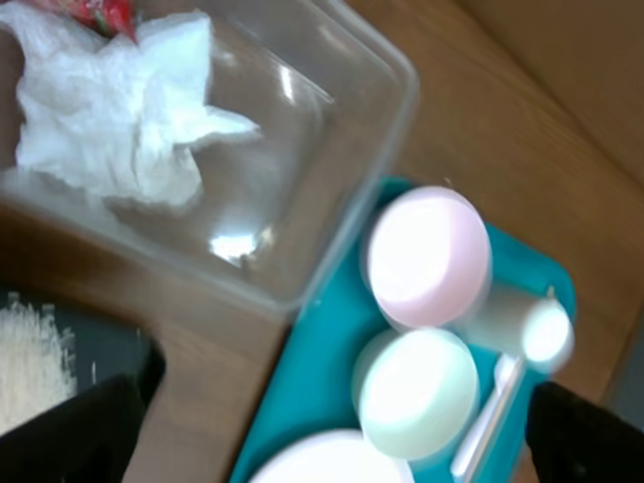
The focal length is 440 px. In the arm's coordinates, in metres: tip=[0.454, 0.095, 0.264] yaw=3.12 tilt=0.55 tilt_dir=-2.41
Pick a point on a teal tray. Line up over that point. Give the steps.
Teal tray: pixel (305, 407)
Spot straight below the gripper: (193, 255)
Error right in the image ≈ 0.093 m
Error up in the image ≈ -0.140 m
Image right, in the arm's axes = (cos(yaw), sin(yaw)) = (cos(3.12), sin(3.12)) = (-1.000, 0.022)
Image up, in the arm's axes = (-sin(yaw), cos(yaw)) = (-0.022, -1.000)
Move = error right · image right + error up · image up = 0.093 · (-1.000, 0.022) + (-0.140) · (-0.022, -1.000) = (-0.090, 0.142) m
Target = tip + move = (0.454, 0.095) + (-0.090, 0.142) = (0.364, 0.237) m
Distance to move = √((-0.090)² + 0.142²) = 0.168 m
Lined up before the move (within 0.02 m)? 0.168 ≥ 0.02, so no
